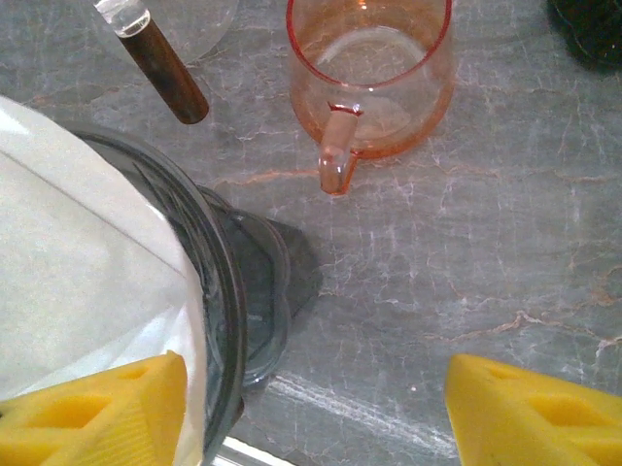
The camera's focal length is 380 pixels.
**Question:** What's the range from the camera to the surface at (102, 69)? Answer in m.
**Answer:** That's 0.293 m.

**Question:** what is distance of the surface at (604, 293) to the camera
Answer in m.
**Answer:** 0.225 m, roughly.

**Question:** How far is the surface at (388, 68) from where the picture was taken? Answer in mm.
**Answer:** 255 mm or so.

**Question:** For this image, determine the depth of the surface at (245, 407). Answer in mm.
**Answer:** 259 mm, roughly.

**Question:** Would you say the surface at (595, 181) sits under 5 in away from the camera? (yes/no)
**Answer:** No.

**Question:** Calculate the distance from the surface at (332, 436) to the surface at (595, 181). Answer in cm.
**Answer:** Close to 23.1 cm.

